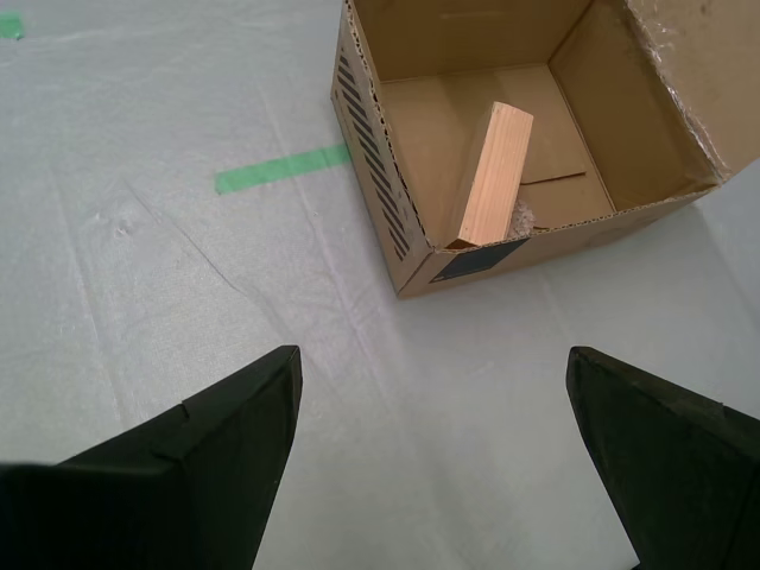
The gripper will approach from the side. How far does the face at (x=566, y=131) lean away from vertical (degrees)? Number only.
89
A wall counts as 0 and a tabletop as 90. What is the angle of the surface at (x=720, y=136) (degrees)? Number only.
38
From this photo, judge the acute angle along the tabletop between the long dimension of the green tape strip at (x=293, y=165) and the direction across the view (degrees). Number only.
22
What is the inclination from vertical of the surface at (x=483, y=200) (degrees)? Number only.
86
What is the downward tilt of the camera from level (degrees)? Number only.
70
